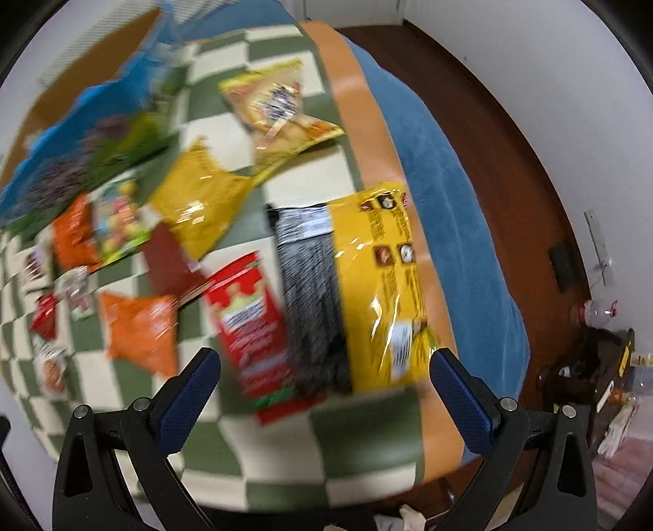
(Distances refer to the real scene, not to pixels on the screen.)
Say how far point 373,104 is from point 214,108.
about 0.19 meters
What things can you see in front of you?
You can see assorted snack packets, a checked cloth, a blue cover, a blue container on its side, a dark wooden floor, a white wall and some plastic bottles.
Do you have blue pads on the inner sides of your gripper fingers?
Yes, both of your gripper fingers have blue pads.
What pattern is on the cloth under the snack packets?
green and white checks
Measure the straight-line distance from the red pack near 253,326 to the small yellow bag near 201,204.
about 0.13 meters
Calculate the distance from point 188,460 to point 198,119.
about 0.38 meters
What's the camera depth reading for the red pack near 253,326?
about 0.20 meters
